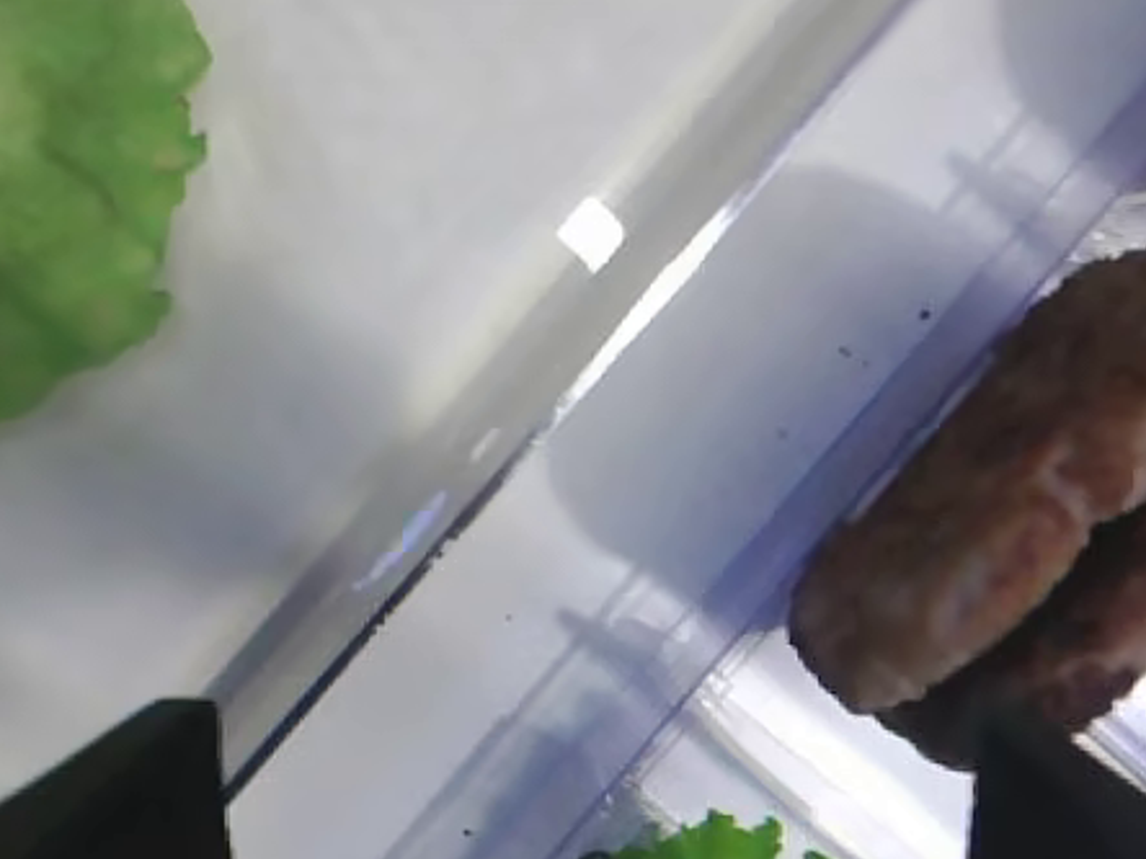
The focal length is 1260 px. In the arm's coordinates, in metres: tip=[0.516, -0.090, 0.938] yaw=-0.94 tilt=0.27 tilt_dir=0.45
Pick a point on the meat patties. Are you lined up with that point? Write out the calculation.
Meat patties: at (1067, 522)
Where the gripper would land: (576, 565)
Gap right in the image ≈ 0.059 m
Gap up in the image ≈ 0.020 m
Image right, in the arm's axes = (cos(yaw), sin(yaw)) = (cos(-0.94), sin(-0.94)) = (0.590, -0.808)
Image up, in the arm's axes = (-sin(yaw), cos(yaw)) = (0.808, 0.590)
Move = gap right · image right + gap up · image up = 0.059 · (0.590, -0.808) + 0.020 · (0.808, 0.590) = (0.051, -0.036) m
New position = tip + move = (0.516, -0.090) + (0.051, -0.036) = (0.567, -0.126) m
Distance to move = √(0.051² + (-0.036)²) = 0.062 m
Lined up (within 0.02 m)? 0.062 ≥ 0.02, so no
